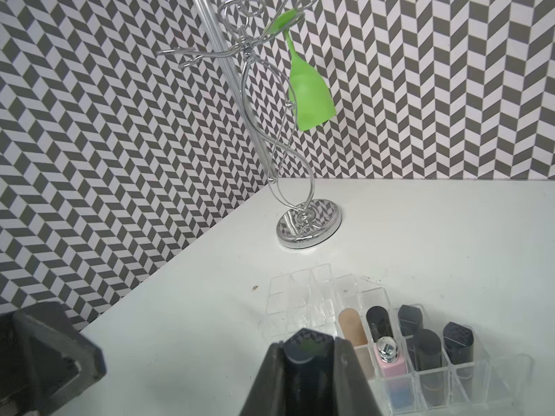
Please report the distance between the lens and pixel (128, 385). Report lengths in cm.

34 cm

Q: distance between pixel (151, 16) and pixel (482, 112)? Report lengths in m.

0.74 m

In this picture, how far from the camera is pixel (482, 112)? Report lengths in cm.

38 cm

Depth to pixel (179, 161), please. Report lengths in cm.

67 cm

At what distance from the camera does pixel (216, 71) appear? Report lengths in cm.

72 cm

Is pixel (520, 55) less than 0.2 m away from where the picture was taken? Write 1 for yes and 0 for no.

0

